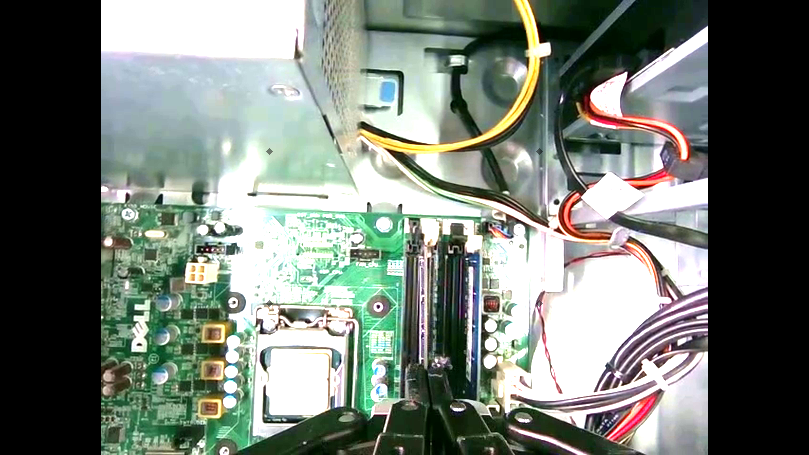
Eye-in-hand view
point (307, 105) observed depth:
80 mm
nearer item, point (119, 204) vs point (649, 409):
point (649, 409)
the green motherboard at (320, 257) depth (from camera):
199 mm
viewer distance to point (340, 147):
115 mm
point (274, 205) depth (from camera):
203 mm
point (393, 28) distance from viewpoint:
218 mm
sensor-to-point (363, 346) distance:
197 mm
